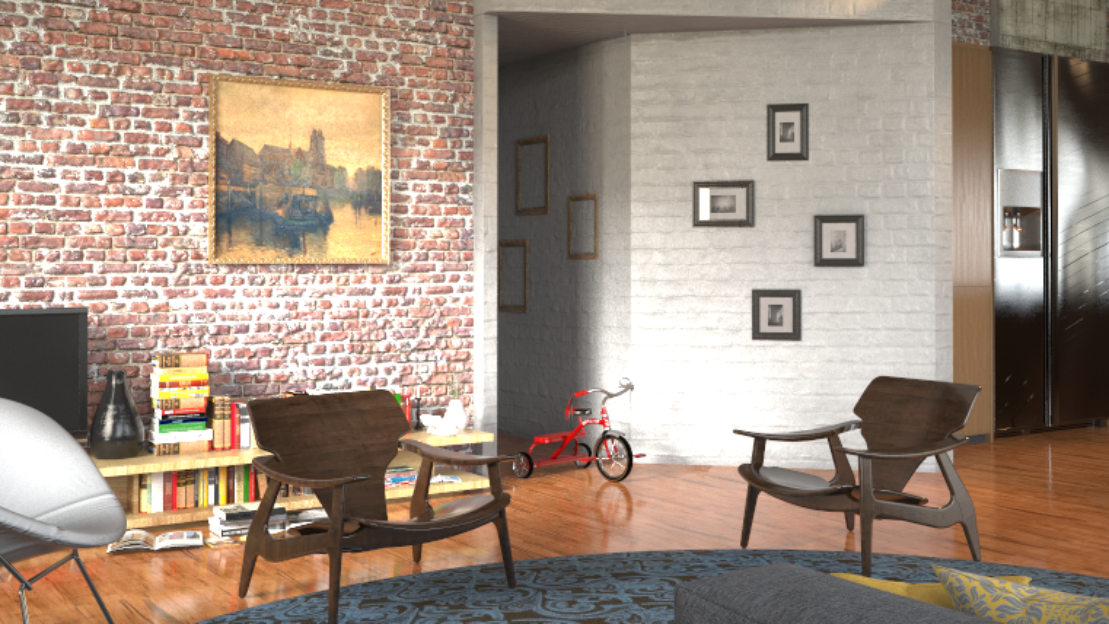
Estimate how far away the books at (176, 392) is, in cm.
349.3
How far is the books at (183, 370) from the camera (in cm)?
349.7
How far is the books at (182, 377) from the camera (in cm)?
349.0
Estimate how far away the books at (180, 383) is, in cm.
349.1
